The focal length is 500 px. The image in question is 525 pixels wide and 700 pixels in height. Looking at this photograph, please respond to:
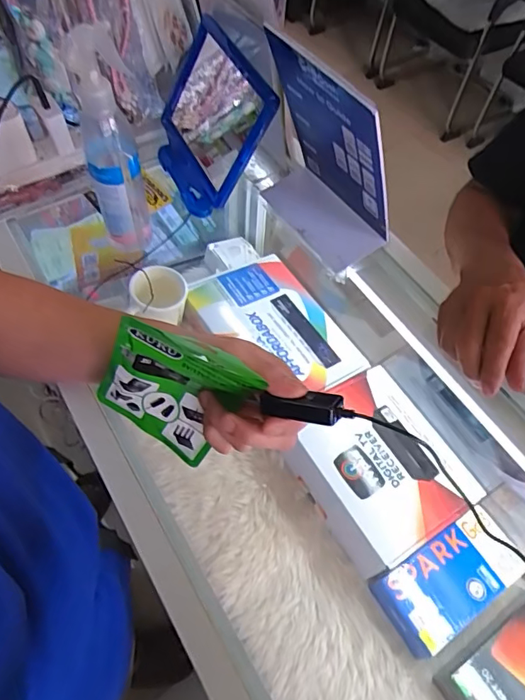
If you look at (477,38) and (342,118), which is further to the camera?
(477,38)

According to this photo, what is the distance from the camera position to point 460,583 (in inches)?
23.79

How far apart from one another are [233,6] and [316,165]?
7.26 inches

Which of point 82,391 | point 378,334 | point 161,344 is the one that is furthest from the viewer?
point 378,334

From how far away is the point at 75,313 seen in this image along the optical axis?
16.49 inches

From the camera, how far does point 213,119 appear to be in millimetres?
702

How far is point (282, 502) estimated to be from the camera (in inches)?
25.31

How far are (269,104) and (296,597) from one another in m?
0.547

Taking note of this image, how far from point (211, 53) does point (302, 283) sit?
35.0 centimetres

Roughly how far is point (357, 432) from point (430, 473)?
0.106 metres

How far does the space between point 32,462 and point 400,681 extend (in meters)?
0.464

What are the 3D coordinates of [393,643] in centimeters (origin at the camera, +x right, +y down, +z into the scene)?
(15.3, 34.5, 58.2)

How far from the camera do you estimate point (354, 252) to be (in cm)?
55.3

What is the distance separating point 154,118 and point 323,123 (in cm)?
27.2

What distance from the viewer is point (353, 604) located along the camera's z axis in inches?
23.36

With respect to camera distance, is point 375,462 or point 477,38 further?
point 477,38

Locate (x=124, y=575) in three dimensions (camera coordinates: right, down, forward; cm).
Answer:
(-16.5, 27.0, 59.3)

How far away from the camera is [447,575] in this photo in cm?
61.0

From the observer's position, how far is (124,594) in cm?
58.3

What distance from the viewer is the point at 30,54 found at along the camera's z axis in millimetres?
567

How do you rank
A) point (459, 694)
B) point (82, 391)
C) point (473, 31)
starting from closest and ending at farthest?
point (82, 391) → point (459, 694) → point (473, 31)

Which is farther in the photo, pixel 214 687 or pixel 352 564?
pixel 352 564

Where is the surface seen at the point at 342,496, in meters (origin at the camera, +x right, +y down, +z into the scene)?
(0.098, 0.179, 0.604)
